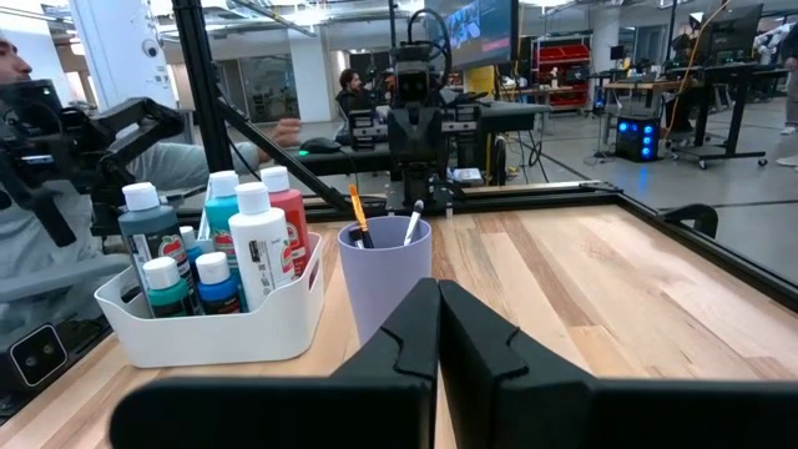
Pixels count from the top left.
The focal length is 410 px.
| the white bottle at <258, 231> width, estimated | 47 millimetres |
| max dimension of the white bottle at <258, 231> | 99 millimetres |
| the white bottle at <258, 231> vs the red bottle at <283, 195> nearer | the white bottle |
